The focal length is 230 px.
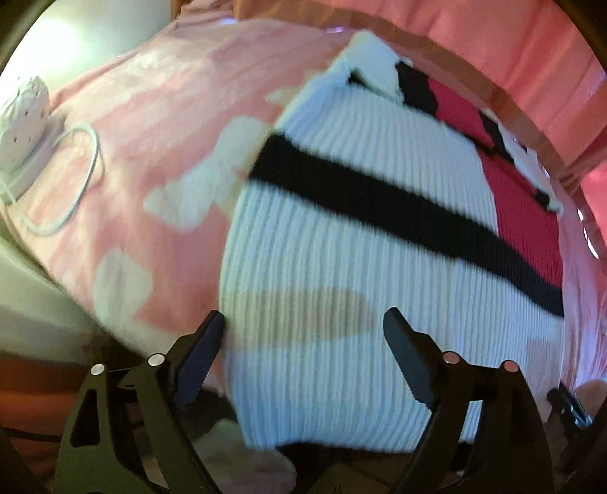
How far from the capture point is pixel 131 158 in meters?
0.143

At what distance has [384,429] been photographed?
0.340 feet

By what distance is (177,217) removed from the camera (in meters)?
0.133

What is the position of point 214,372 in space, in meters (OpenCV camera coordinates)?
(-0.048, 0.068, 0.106)

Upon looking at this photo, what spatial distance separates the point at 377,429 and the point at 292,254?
0.123m

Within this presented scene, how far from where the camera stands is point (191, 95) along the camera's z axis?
0.180 m

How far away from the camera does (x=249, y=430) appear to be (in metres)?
0.096

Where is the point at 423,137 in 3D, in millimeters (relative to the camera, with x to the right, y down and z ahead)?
(133, -120, 211)

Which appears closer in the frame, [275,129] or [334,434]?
[334,434]

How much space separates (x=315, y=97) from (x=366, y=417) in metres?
0.262

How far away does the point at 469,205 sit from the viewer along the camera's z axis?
7.27 inches

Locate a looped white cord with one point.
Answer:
(95, 154)

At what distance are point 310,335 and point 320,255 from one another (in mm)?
47

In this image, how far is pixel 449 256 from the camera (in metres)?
0.156

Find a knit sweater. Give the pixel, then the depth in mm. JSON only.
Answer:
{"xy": [360, 266], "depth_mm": 140}

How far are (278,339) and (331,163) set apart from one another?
5.06 inches

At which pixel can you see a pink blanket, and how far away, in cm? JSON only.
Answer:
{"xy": [159, 125], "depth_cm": 16.0}

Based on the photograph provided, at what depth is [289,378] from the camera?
109 millimetres

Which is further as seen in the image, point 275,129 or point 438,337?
point 275,129

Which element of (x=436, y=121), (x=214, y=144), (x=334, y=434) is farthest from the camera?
(x=436, y=121)
